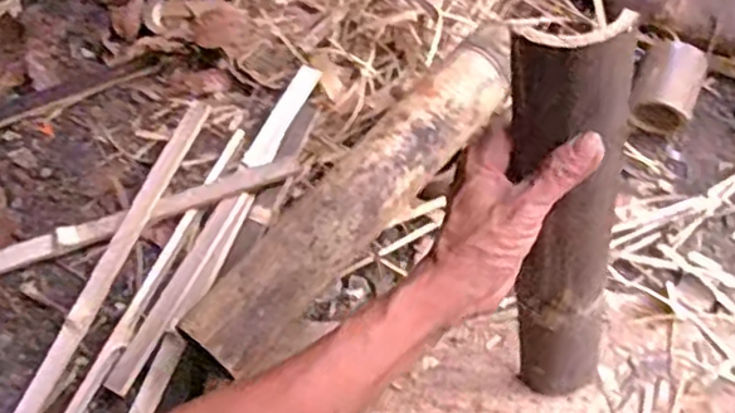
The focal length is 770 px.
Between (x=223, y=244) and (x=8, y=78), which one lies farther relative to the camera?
(x=8, y=78)

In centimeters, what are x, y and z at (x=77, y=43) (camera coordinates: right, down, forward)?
(-37.4, -21.0, 99.4)

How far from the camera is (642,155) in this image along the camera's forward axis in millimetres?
859

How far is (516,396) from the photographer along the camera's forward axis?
2.305ft

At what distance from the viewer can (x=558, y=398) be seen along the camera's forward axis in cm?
69.4

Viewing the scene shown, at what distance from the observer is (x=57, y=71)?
0.95m

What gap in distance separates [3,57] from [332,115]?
0.47 metres

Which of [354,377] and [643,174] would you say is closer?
[354,377]

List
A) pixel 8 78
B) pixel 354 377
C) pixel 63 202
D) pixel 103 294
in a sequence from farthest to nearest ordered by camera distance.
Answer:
pixel 8 78 → pixel 63 202 → pixel 103 294 → pixel 354 377

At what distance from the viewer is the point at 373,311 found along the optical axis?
1.448 ft

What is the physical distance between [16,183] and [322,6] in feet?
1.36

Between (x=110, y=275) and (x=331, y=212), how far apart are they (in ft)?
0.84

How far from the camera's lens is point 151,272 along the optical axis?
0.80 meters

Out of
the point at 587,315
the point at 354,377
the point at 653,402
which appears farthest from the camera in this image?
the point at 653,402

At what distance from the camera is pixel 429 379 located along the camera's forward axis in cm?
71.2

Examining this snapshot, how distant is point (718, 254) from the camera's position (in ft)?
2.60

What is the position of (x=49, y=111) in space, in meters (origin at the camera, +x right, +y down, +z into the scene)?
(-0.389, -0.116, 0.943)

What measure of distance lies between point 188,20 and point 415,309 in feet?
2.12

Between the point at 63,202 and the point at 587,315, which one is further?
the point at 63,202

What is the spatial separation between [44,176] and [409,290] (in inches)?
24.01

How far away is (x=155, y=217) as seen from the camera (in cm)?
81.4

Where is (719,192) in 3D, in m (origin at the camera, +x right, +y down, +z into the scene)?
(0.378, -0.016, 0.828)

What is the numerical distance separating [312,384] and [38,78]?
687 millimetres
